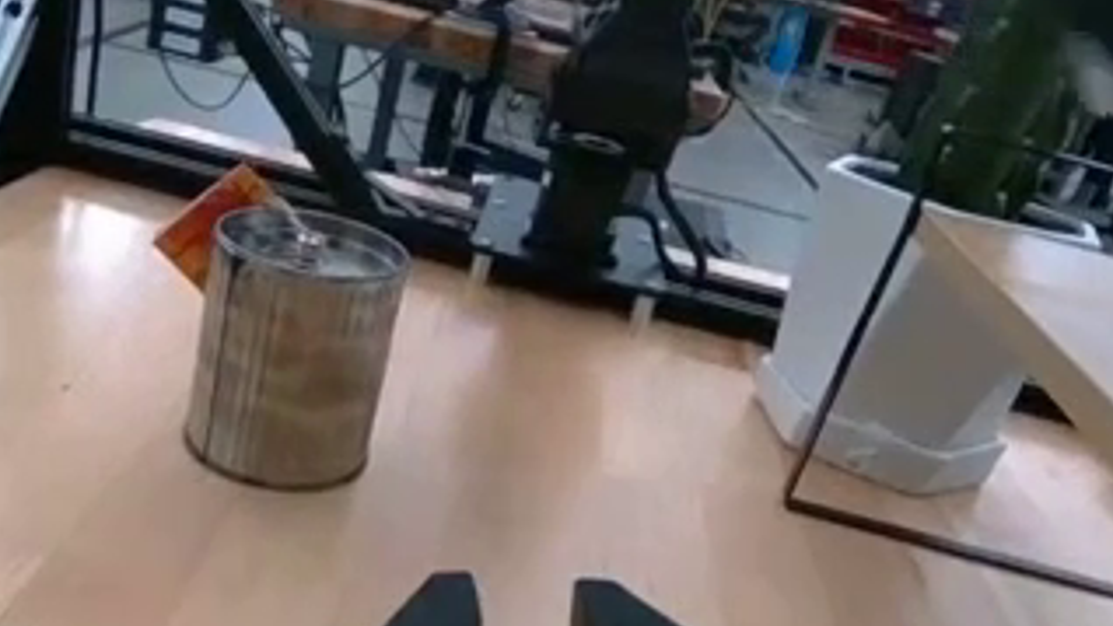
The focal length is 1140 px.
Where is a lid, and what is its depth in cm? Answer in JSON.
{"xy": [320, 246], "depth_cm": 44.8}
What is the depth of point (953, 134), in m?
0.536
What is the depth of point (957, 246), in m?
0.411
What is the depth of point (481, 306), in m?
0.679
